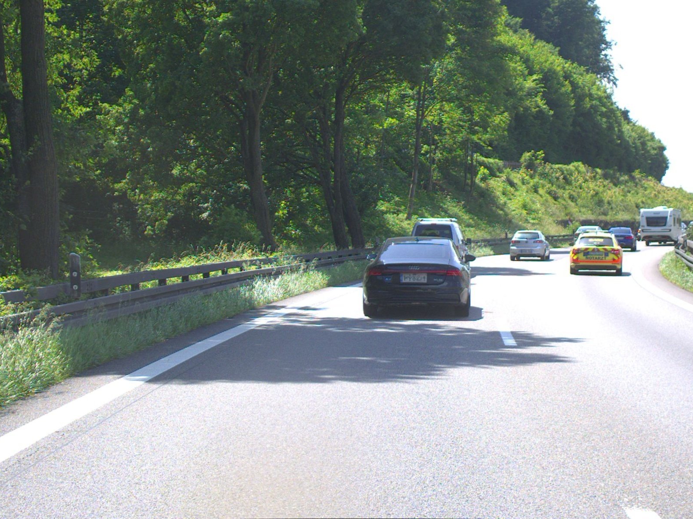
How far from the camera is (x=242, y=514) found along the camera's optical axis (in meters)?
8.04

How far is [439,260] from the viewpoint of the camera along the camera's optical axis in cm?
2483

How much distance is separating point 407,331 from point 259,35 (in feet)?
76.7

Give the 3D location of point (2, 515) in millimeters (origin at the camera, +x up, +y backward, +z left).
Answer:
(-1370, -7996, 1850)

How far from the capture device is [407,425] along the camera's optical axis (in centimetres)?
1169

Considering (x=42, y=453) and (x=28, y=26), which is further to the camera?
(x=28, y=26)

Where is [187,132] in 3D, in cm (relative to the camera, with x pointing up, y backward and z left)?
(395, -4626, 494)

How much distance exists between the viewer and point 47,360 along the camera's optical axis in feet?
45.8

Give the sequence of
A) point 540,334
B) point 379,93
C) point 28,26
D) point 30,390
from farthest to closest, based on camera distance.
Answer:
point 379,93 > point 28,26 > point 540,334 > point 30,390

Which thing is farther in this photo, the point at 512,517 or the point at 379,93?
the point at 379,93

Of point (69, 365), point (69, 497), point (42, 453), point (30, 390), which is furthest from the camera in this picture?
point (69, 365)

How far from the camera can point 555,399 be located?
1381cm

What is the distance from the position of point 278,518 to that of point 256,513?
0.24 metres

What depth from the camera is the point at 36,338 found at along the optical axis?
13738 millimetres

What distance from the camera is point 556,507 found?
8.31m

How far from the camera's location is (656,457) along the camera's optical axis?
10.2 metres

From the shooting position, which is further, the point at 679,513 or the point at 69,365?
the point at 69,365

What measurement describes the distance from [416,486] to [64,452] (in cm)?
266

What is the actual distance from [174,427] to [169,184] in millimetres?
38187

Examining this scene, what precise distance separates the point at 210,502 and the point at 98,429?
125 inches

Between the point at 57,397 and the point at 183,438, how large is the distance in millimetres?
2835

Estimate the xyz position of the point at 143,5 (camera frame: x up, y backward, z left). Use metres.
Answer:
(8.19, -48.19, 6.61)

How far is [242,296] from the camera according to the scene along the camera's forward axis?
88.4ft
